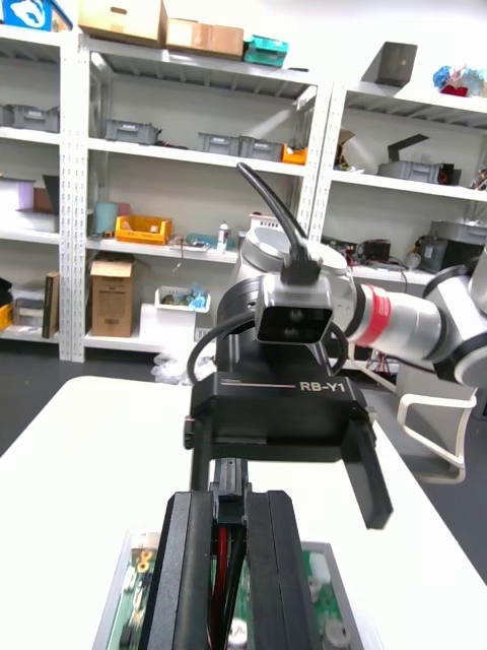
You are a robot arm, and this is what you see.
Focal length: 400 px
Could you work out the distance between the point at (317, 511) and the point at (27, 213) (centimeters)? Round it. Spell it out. Two hundred thirty-two centimetres.
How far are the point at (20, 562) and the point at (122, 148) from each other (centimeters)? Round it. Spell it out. Two hundred fourteen centimetres.
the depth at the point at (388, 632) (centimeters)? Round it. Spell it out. Forty-five centimetres.
